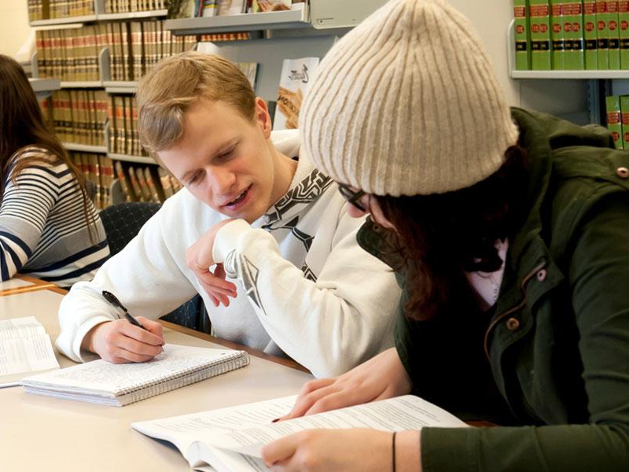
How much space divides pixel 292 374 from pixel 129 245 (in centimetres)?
49

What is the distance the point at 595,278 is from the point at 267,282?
57cm

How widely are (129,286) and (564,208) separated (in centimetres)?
98

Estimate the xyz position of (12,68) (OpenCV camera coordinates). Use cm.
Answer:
(-77, -42, 244)

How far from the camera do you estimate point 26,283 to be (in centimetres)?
215

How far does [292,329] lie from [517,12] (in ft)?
6.59

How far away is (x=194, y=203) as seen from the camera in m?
1.64

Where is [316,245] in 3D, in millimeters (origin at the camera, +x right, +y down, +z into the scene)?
(3, 15, 1496)

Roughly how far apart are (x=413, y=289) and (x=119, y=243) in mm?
1565

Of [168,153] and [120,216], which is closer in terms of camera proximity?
[168,153]

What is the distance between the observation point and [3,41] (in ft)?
20.6

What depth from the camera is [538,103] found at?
124 inches

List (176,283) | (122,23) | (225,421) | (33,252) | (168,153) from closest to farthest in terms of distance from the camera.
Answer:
(225,421) → (168,153) → (176,283) → (33,252) → (122,23)

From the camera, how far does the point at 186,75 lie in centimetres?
143

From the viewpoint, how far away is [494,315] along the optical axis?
0.96m

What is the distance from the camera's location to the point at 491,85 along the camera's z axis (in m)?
0.87

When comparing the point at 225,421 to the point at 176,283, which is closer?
the point at 225,421

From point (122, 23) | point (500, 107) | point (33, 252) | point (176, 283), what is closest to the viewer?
point (500, 107)

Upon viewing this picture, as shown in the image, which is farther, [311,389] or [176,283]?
[176,283]

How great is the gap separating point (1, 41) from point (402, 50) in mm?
5926

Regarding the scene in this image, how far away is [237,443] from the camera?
100cm

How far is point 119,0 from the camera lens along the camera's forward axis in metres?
4.71

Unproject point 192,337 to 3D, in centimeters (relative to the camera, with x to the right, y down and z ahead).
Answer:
(-21, 17, 162)
